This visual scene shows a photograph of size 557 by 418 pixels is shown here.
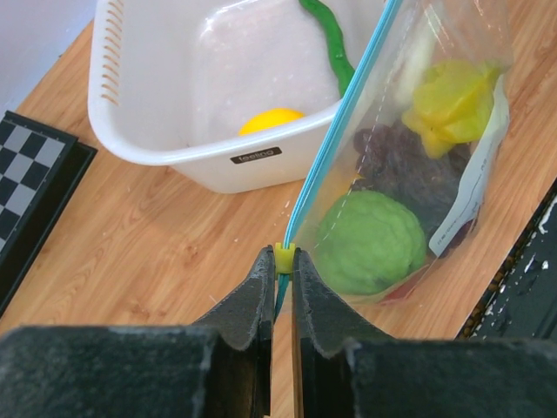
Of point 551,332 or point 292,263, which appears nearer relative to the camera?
point 292,263

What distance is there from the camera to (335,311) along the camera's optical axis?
8.8cm

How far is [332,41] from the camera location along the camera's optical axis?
450 mm

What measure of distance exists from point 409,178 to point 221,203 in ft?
0.846

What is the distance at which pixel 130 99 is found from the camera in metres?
0.380

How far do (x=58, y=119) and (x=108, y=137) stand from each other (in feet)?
1.062

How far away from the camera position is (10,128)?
0.545 m

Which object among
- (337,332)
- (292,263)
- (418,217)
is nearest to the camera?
(337,332)

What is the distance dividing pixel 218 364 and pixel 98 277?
484 mm

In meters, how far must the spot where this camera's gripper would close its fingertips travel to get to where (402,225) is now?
0.107

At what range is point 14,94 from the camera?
2.044 feet

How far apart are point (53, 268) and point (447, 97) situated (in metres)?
0.494

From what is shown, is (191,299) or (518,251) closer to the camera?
(518,251)

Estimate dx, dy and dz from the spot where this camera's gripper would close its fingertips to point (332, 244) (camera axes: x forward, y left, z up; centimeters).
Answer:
(6.2, -2.8, -0.1)

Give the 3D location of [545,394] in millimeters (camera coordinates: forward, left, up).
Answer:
(31, -23, -16)

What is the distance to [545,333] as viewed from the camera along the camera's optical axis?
309 mm

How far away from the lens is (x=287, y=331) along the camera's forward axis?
1.231ft

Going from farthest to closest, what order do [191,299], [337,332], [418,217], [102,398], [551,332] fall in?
[191,299]
[551,332]
[418,217]
[337,332]
[102,398]

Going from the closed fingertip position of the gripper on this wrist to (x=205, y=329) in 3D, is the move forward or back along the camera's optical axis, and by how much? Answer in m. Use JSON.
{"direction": "back", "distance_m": 0.114}

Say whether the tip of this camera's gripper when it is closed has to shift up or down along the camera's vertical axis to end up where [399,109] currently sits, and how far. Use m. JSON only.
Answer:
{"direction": "up", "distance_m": 0.081}

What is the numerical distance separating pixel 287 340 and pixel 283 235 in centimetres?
10.8

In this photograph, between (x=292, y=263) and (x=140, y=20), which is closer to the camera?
(x=292, y=263)

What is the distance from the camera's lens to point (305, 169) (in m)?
0.383

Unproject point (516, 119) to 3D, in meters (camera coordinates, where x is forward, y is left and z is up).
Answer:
(0.375, -0.243, 0.091)

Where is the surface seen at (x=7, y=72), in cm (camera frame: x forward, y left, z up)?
(60.2, 42.9, 21.6)

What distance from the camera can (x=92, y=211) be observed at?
49.9 cm

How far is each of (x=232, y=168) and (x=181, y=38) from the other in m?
0.260
